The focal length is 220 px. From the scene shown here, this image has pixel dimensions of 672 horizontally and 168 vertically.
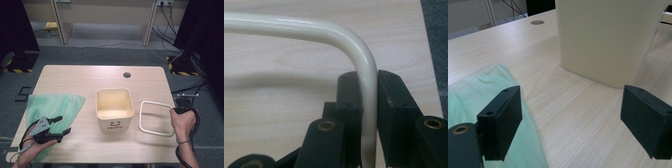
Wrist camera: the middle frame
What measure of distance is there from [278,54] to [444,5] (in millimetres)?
838

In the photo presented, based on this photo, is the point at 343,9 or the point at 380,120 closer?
the point at 380,120

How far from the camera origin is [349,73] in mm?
108

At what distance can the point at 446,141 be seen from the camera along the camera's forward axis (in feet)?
0.200

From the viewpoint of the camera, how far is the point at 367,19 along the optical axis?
0.622 feet

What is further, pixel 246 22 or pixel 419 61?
pixel 419 61

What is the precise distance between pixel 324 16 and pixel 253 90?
8.8 cm

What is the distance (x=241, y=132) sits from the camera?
0.185 metres

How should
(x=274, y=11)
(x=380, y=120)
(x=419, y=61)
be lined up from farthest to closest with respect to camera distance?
(x=274, y=11), (x=419, y=61), (x=380, y=120)

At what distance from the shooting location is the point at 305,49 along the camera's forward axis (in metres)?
0.191

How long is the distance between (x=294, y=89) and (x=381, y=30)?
0.293ft

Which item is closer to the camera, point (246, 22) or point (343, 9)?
point (246, 22)

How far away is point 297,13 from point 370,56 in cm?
12.5

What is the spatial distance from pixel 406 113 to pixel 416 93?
0.357 feet

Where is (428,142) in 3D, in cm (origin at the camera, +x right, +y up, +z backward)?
(2.6, -1.6, -6.1)

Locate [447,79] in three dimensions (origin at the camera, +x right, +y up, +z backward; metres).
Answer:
(0.404, 0.017, -0.785)

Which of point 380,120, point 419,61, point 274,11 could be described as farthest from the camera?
point 274,11

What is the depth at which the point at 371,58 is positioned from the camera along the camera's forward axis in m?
0.094

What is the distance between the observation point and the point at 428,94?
6.84 inches

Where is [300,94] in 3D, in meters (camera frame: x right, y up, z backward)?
(-0.029, -0.009, -0.185)

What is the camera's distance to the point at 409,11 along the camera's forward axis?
18.7 centimetres

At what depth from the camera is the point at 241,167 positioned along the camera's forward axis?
0.188ft
